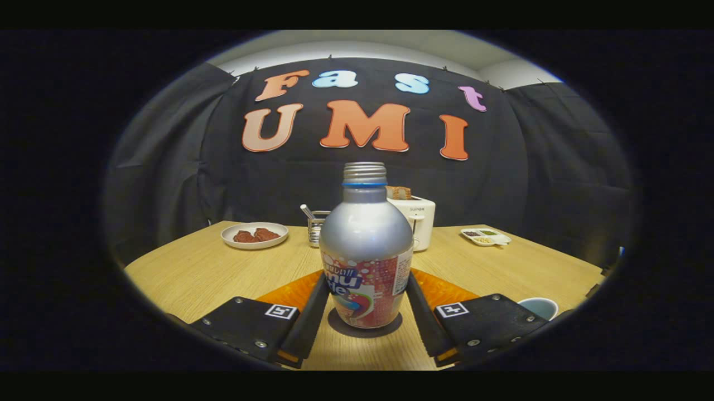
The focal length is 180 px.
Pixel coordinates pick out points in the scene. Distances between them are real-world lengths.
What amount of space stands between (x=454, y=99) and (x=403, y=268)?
0.922 m

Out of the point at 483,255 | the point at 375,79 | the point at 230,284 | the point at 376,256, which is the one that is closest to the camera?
the point at 376,256

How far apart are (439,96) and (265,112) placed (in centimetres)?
82.0

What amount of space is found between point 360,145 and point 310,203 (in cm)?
33.3

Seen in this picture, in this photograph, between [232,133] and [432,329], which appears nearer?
[432,329]

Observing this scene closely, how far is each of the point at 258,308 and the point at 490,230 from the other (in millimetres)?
672

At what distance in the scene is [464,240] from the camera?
47.4 cm

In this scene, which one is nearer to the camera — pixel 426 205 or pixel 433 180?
pixel 426 205

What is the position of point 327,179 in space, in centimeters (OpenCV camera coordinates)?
(-13.3, -13.2, 70.5)

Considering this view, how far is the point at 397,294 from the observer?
120mm

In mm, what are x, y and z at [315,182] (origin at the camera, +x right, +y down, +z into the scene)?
(-184, -115, 709)

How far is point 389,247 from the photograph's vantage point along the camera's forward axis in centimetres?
10.2

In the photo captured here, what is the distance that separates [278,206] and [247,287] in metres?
0.545

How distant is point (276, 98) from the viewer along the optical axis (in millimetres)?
645

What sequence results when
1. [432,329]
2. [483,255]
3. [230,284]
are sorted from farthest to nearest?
[483,255], [230,284], [432,329]

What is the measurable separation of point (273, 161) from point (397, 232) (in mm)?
755

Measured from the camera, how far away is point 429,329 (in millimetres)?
68

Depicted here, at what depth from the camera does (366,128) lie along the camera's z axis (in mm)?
668

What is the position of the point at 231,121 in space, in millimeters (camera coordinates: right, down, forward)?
(-683, -524, 663)

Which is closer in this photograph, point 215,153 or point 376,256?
point 376,256

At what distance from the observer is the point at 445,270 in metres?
0.319

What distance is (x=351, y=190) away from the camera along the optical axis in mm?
111

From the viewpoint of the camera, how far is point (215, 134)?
640 mm
